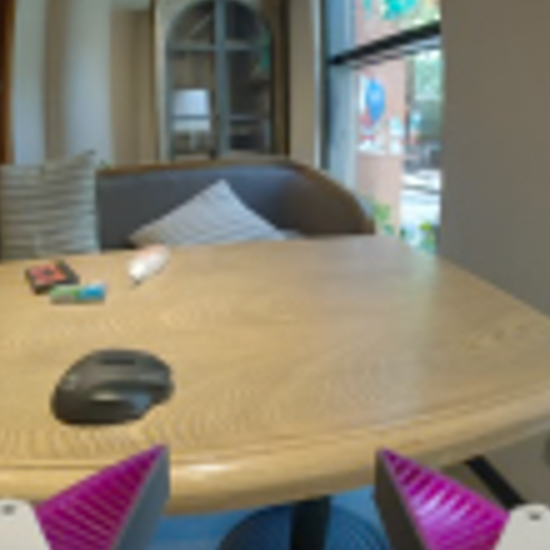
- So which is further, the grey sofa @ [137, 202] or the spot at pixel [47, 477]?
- the grey sofa @ [137, 202]
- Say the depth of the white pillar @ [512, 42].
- about 0.930m
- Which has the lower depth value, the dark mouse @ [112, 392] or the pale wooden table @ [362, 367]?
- the dark mouse
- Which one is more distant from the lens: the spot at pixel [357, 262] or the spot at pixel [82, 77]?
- the spot at pixel [82, 77]
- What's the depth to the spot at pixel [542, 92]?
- about 0.881m
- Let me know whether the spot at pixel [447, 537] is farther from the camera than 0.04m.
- yep
